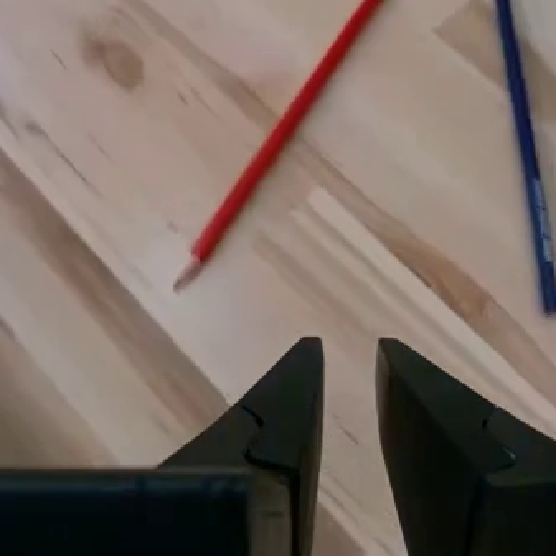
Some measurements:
If the red pencil at (x=208, y=241) and the dark blue pencil at (x=512, y=55) were swept rightward together in the camera's view, which of the dark blue pencil at (x=512, y=55) or the red pencil at (x=208, y=241) would be at the back, liable to be bumped from behind?
Answer:
the red pencil
If someone pokes the left side of the red pencil at (x=208, y=241) from the camera's perspective, does it slide closer or farther with respect to the dark blue pencil at (x=512, y=55)?
Answer:
closer
